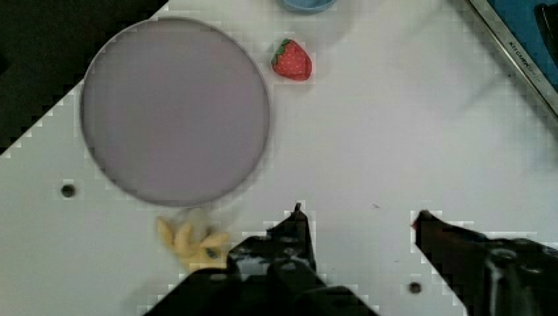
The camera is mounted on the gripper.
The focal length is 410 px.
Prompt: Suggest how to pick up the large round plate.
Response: Grip it by the rim.

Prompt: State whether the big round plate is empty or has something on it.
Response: Empty.

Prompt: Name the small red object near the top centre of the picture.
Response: It is a strawberry with a green top.

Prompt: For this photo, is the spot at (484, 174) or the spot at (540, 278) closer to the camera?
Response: That would be the spot at (540, 278).

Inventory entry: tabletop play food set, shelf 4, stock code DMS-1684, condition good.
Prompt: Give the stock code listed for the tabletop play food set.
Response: The stock code is DMS-1684.

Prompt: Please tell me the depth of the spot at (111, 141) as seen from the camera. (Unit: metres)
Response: 0.527 metres.

